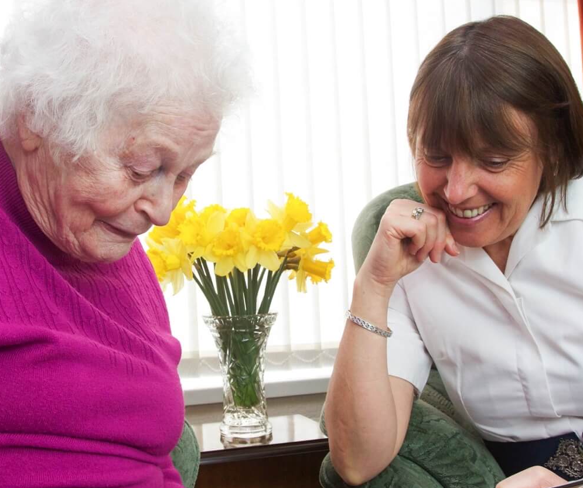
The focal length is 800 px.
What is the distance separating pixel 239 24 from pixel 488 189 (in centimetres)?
48

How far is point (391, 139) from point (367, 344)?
142 centimetres

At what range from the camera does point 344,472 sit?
135cm

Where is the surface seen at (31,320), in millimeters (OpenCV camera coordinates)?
(-303, 89, 934)

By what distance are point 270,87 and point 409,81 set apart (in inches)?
18.8

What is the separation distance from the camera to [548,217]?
1351mm

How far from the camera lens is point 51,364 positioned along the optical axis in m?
0.94

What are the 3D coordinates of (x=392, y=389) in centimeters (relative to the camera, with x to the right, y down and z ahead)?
(18, 26, 140)

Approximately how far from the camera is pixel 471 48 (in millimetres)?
1288

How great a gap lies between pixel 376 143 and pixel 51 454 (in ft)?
6.19

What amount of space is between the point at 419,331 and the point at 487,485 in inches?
11.7

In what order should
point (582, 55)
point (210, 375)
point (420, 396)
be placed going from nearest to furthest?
1. point (420, 396)
2. point (210, 375)
3. point (582, 55)

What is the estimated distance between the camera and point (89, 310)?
1.01 meters

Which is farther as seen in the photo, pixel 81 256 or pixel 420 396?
pixel 420 396

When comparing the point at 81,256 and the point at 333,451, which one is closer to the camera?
the point at 81,256

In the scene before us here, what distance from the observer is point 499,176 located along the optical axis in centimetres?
128

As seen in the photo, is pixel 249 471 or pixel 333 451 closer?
pixel 333 451

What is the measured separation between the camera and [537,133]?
1286 millimetres

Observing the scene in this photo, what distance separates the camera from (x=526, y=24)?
134cm

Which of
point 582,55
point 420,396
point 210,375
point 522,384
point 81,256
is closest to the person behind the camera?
point 81,256

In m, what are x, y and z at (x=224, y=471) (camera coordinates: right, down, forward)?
(-0.16, 0.55, 1.90)

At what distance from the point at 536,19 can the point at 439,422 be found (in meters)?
1.91

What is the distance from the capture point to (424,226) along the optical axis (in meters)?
1.33
